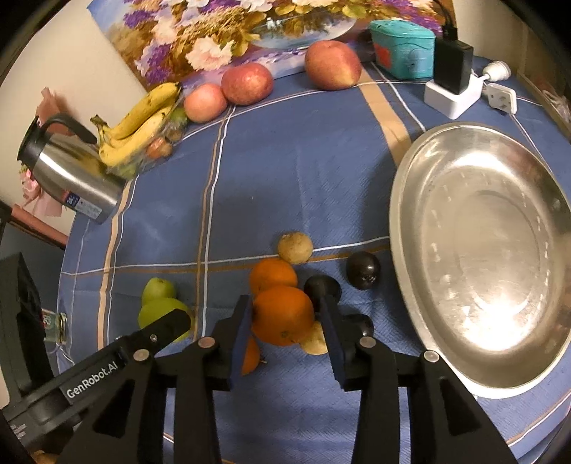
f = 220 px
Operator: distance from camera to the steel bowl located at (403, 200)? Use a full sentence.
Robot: The steel bowl located at (403, 200) appears at a camera distance of 13.6 centimetres.
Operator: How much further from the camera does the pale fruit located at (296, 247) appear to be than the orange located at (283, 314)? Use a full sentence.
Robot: Compared with the orange located at (283, 314), the pale fruit located at (296, 247) is farther from the lens by 4.8 centimetres.
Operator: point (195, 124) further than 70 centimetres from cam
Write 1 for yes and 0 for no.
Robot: 0
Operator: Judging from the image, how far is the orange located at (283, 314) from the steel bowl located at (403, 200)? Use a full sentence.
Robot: The direct distance between the orange located at (283, 314) and the steel bowl located at (403, 200) works out to 11.2 centimetres.
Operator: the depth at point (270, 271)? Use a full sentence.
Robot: The estimated depth of point (270, 271) from the camera is 15.1 centimetres.
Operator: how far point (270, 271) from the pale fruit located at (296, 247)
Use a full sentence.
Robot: From point (270, 271) to the pale fruit located at (296, 247) it is 2.7 centimetres.
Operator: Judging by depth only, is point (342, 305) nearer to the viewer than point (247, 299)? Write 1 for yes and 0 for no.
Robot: 0
